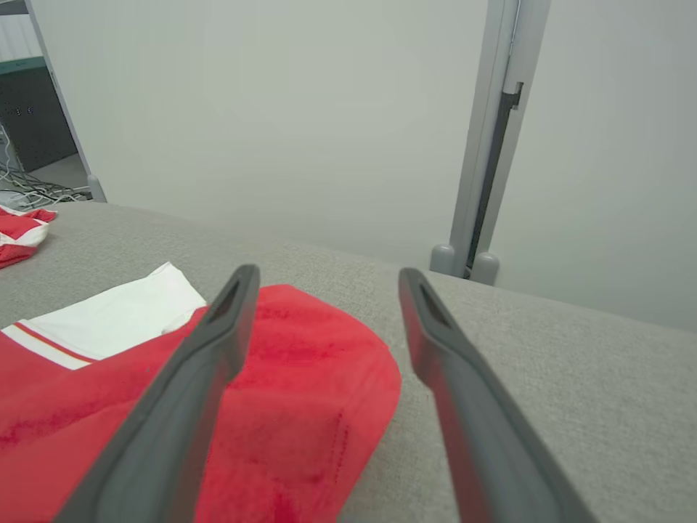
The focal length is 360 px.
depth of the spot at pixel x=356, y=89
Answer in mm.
around 540 mm

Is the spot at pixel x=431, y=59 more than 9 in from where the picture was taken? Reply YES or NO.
YES

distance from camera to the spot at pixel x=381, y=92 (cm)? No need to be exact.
around 53 cm

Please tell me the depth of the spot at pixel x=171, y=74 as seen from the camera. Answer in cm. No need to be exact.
around 66 cm

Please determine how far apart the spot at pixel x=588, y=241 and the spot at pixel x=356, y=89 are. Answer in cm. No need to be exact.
around 41 cm

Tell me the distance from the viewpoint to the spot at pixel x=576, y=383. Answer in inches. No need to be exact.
around 9 in

